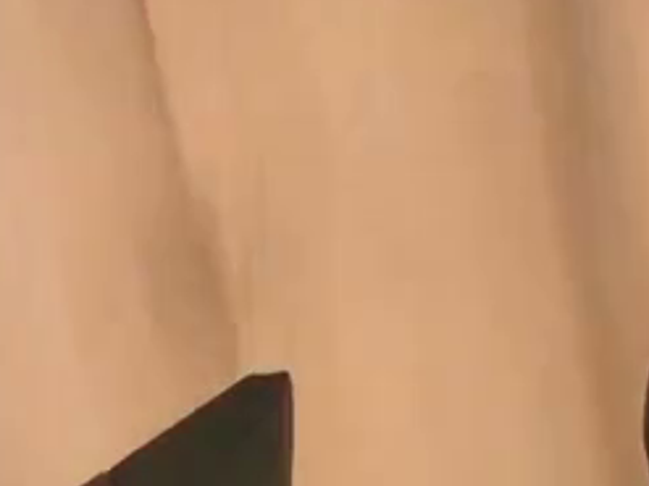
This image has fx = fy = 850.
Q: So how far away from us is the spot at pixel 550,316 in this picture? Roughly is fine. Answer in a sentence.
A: The spot at pixel 550,316 has a depth from the camera of 277 millimeters.
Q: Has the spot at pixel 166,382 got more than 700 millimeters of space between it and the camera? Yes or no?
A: No.
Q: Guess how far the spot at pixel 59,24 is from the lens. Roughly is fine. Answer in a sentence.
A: The z-distance from the camera to the spot at pixel 59,24 is 267 millimeters.
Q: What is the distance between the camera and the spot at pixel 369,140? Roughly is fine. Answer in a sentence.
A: The spot at pixel 369,140 appears at a camera distance of 271 millimeters.
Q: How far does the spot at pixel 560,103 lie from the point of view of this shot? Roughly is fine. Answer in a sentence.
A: The distance from the camera to the spot at pixel 560,103 is 272 millimeters.
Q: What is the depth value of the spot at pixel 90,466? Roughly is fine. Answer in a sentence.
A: Measured from the camera, the spot at pixel 90,466 is 277 millimeters away.
